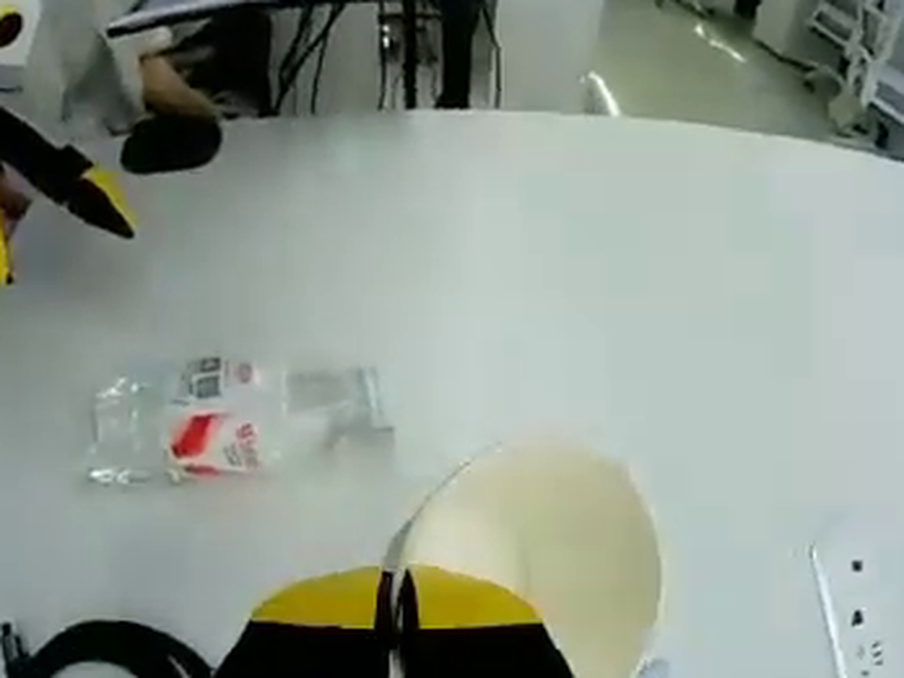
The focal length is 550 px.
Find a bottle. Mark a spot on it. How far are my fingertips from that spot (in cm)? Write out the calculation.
Where the fingertips would meet: pixel (430, 544), depth ~ 12.8 cm
Bottle: pixel (203, 416), depth ~ 23.6 cm
Ahead = object depth - fingertip depth = 23.6 - 12.8 = 10.8 cm
Right of the fingertips ~ -9.3 cm
Down from the fingertips ~ -1.2 cm
Total distance = sqrt(ahead**2 + right**2 + down**2) = sqrt(10.8**2 + (-9.3)**2 + (-1.2)**2) = 14.3 cm
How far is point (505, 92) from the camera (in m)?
1.913
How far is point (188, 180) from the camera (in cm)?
44.8
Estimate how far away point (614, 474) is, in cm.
12.2
